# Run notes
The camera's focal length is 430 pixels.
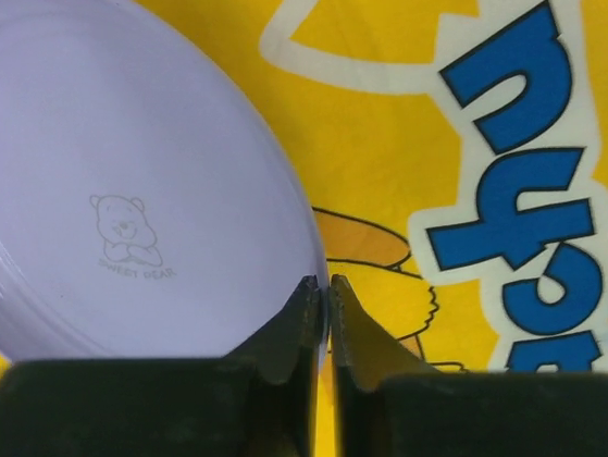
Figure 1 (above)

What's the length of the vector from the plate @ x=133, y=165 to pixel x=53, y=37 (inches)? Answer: Around 2.0 inches
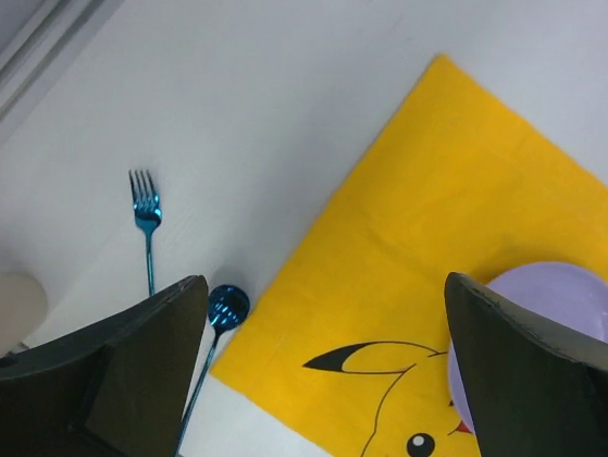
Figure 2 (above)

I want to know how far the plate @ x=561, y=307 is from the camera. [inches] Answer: Around 16.5 inches
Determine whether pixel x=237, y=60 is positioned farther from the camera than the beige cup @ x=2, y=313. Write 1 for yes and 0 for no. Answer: 1
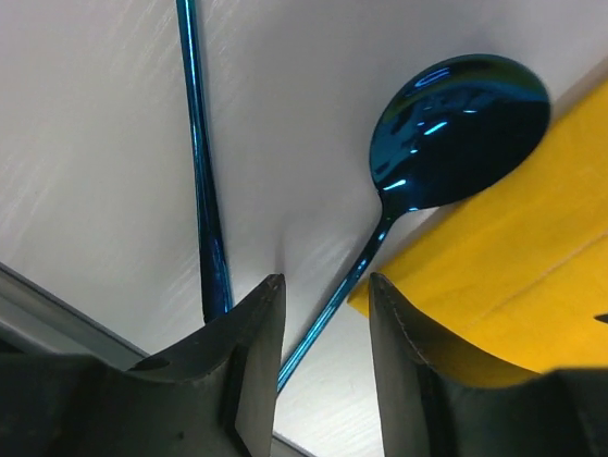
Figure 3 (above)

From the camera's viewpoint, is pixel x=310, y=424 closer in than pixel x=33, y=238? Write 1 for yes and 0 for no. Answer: 0
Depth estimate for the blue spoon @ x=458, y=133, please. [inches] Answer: Around 4.1 inches
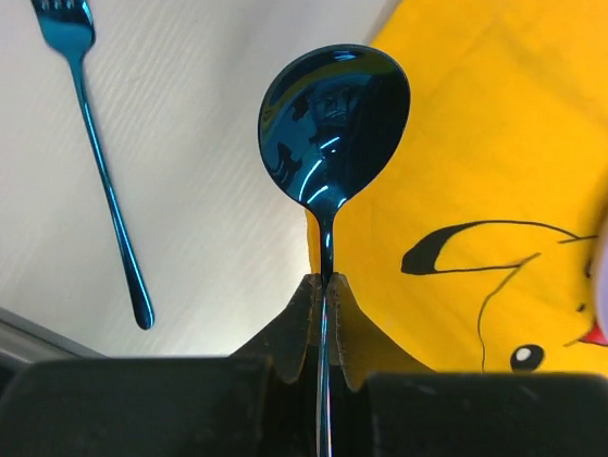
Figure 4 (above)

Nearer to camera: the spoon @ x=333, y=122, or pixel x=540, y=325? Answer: The spoon @ x=333, y=122
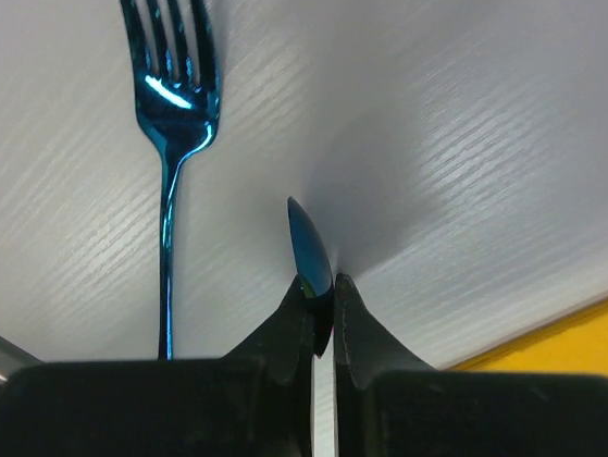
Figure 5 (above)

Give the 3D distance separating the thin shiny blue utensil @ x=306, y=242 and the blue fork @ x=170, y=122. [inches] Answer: Around 1.9 inches
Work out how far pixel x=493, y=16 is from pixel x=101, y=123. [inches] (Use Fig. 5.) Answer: Around 4.1 inches
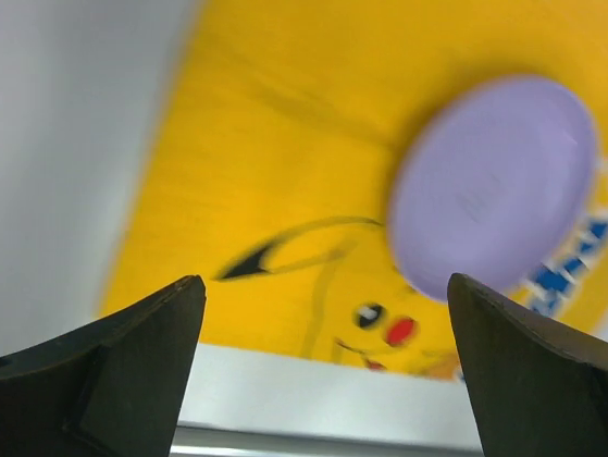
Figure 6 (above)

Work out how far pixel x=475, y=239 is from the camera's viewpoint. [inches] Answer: Around 14.5 inches
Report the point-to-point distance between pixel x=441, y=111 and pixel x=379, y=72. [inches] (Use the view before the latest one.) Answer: Around 0.7 inches
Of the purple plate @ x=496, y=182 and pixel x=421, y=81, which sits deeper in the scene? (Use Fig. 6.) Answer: The purple plate @ x=496, y=182
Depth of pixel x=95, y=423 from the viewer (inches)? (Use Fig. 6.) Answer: Around 3.2 inches
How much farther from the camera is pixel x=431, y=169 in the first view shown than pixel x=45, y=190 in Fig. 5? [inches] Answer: 1.2 inches
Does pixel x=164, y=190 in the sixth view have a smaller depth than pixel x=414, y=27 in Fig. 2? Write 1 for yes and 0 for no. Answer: 1
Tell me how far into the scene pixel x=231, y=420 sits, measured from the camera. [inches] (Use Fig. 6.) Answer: Around 15.6 inches
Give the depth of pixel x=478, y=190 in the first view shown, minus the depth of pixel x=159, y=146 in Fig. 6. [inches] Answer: -4.0 inches
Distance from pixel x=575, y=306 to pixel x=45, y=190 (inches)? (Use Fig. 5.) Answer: Around 6.9 inches
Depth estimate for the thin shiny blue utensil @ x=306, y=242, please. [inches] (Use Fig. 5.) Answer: Around 4.7 inches
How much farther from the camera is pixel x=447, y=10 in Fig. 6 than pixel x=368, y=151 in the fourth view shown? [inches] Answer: 5.9 inches
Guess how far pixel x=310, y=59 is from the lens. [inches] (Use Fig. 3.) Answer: Around 4.5 inches
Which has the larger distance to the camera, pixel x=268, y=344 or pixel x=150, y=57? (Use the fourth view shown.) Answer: Pixel x=150, y=57
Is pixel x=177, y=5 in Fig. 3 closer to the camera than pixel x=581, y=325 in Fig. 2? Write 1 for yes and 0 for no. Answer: 1
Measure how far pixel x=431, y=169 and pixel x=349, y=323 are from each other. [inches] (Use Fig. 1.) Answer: Around 3.8 inches
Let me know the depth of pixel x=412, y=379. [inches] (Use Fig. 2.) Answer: Around 16.5 inches
